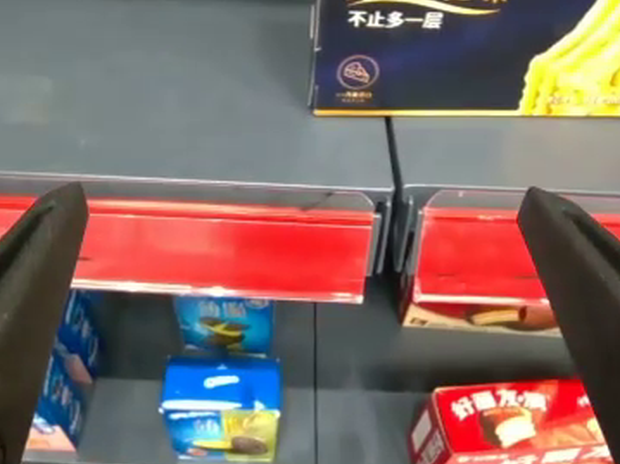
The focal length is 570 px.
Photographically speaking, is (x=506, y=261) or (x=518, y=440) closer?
(x=506, y=261)

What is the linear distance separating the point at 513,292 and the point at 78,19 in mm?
250

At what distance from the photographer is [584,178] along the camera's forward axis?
232 mm

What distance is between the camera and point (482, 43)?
22.4cm

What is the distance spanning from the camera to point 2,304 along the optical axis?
0.274 feet

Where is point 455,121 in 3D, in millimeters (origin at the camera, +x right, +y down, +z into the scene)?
(62, -48, 250)

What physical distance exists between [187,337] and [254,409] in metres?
0.157

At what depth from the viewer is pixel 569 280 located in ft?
0.355

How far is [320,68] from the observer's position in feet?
0.754

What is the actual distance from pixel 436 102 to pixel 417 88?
12 millimetres

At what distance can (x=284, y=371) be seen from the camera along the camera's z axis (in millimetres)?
593

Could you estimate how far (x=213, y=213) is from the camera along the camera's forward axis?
217 millimetres

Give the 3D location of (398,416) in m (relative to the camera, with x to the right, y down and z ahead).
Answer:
(0.086, 0.184, 0.573)

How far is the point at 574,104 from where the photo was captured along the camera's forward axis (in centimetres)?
24.9

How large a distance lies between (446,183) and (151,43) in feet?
0.524

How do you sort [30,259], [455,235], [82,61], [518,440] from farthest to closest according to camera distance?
1. [518,440]
2. [82,61]
3. [455,235]
4. [30,259]

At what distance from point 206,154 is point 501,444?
0.365m

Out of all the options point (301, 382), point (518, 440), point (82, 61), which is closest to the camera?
point (82, 61)

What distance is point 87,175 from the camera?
0.218 metres

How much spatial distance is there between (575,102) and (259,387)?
313 millimetres

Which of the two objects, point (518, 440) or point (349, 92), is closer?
point (349, 92)

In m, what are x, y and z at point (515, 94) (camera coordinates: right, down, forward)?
(0.086, -0.059, 0.244)

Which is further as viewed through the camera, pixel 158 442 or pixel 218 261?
pixel 158 442
